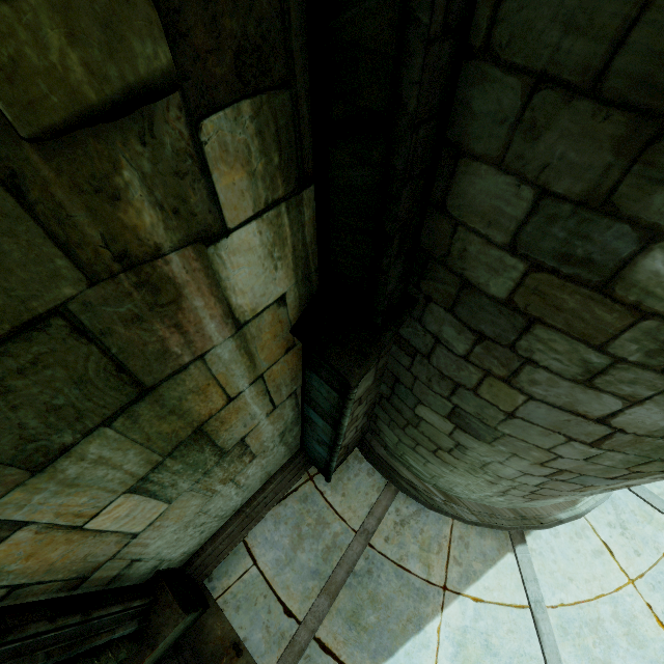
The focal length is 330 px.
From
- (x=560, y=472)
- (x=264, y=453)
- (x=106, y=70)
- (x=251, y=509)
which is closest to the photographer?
(x=106, y=70)

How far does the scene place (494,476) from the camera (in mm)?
4207

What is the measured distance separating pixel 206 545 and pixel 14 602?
119 inches

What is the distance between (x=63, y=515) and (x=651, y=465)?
470cm

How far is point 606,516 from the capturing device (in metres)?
5.65

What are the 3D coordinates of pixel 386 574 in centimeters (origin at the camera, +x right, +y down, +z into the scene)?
(86, 382, 523)

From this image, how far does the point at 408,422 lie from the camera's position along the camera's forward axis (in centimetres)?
448

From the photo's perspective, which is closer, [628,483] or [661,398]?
[661,398]

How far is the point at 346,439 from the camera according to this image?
195 inches

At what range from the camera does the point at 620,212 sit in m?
1.45

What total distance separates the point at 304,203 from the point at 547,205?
57.5 inches

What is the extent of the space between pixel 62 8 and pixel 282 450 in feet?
17.4

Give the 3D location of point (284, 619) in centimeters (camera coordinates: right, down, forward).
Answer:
(-70, 429, 494)

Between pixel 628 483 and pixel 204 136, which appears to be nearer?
pixel 204 136

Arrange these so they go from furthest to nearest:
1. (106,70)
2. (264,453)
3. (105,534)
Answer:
(264,453)
(105,534)
(106,70)

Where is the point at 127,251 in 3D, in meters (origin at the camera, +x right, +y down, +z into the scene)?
(-0.99, -0.39, 1.61)

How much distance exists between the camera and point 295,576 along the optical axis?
5.23 m

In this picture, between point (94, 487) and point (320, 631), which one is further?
point (320, 631)

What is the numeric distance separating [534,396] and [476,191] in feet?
5.47

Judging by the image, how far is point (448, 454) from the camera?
4.33 meters

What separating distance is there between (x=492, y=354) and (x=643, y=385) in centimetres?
87

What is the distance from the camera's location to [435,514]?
5688 millimetres

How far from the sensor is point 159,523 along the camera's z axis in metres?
3.65
